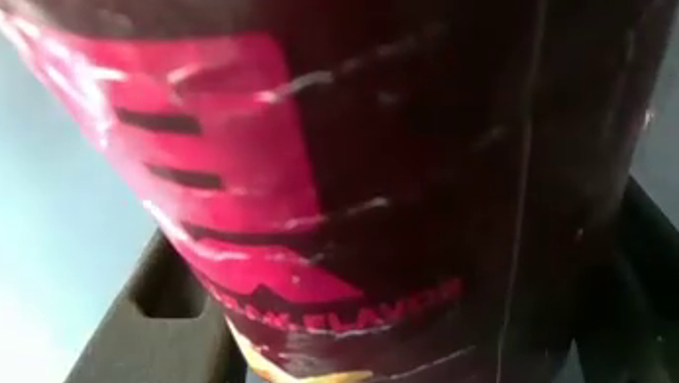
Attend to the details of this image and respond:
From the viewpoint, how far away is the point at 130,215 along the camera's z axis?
25.2 centimetres

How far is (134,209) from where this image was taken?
10.02 inches

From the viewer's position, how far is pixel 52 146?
0.28 m

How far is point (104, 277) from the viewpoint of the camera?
23.6cm

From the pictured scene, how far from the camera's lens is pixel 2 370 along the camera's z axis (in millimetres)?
214

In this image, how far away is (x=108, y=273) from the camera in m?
0.24

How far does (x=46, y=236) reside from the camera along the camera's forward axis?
247 millimetres
